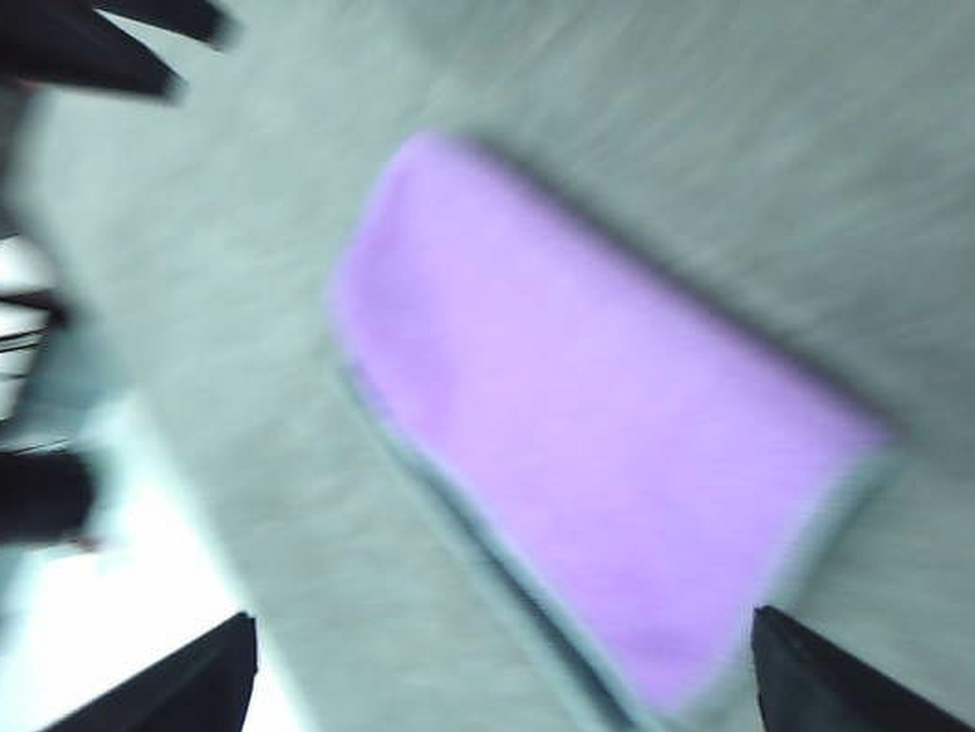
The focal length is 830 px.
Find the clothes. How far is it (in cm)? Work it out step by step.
Position in the image: (602, 423)
Edge pixels: (483, 518), (652, 279)
Apparent size = √((652 - 483)² + (518 - 279)²) = 293 px
True size ≈ 10.6 cm
Distance = focal length × true size / apparent size = 830 × 10.6 / 293 = 30.0 cm
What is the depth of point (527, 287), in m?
0.295
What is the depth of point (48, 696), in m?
0.559
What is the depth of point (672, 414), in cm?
25.7
